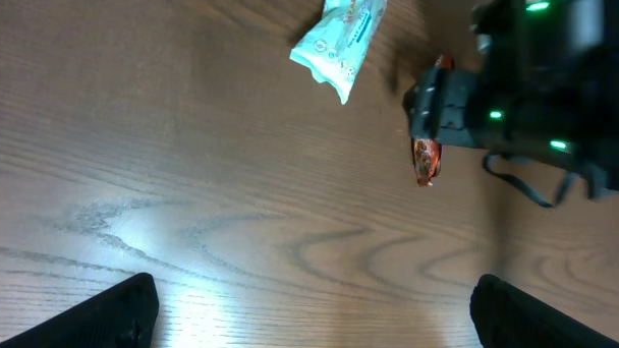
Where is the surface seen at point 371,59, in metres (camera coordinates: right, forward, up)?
(0.072, 0.388, 0.134)

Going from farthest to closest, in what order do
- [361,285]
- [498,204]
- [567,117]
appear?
[498,204], [361,285], [567,117]

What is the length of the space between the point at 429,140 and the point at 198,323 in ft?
1.081

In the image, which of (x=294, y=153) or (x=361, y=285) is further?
(x=361, y=285)

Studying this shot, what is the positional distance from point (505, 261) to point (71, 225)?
22.44 inches

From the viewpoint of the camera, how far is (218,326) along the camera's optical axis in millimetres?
366

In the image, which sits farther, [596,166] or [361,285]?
[361,285]

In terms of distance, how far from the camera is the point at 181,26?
31.6cm

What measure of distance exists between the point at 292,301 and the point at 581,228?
52.5 cm

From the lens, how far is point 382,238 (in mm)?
424

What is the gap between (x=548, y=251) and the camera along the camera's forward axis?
0.539 m

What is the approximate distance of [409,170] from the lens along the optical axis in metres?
0.426

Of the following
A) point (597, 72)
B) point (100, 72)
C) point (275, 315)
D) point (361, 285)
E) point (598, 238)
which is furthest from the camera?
point (598, 238)

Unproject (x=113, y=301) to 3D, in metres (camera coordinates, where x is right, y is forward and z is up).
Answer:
(-0.046, 0.077, -0.030)

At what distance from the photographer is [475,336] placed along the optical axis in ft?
1.658

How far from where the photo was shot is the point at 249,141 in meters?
0.353

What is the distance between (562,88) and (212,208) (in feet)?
1.015

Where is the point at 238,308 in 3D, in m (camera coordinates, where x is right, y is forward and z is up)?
(-0.080, 0.371, -0.152)

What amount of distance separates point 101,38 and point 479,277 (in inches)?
21.93

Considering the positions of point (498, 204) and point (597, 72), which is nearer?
point (597, 72)

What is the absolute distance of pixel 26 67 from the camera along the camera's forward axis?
281 mm

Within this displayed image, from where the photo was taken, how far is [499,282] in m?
0.084

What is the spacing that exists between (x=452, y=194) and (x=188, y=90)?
359mm
